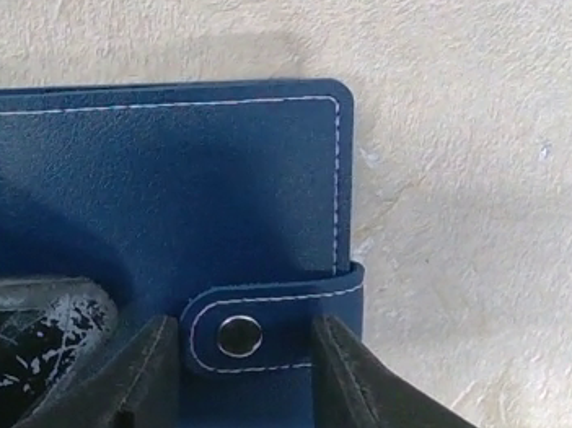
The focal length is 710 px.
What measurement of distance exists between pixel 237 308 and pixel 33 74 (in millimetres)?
64

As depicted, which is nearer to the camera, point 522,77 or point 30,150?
point 30,150

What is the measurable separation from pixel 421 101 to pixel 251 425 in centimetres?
8.3

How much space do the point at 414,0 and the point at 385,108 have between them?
0.94 inches

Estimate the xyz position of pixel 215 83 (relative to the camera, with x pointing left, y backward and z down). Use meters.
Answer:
(0.014, -0.146, -0.026)

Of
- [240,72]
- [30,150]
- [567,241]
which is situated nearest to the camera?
[30,150]

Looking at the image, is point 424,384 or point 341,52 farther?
point 424,384

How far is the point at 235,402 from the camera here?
15.3cm

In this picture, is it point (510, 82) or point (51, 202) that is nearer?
point (51, 202)

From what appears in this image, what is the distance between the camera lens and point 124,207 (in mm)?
141

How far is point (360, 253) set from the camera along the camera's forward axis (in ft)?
0.569

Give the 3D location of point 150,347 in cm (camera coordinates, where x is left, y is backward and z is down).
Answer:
(2.3, -11.9, 2.3)

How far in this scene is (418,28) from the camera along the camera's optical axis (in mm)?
162

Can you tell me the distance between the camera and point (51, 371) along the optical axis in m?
0.128

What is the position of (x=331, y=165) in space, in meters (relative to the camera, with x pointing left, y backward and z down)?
(-0.009, -0.147, -0.010)

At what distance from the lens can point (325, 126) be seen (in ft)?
0.475

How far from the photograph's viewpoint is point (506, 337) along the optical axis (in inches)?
7.50

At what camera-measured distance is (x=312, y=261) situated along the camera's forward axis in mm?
152

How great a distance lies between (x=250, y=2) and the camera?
0.152 metres

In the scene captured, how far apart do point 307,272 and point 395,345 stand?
1.75 inches

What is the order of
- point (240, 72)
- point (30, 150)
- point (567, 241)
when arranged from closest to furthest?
point (30, 150) → point (240, 72) → point (567, 241)

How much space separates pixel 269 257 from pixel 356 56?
49 millimetres

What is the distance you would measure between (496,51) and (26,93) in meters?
0.105
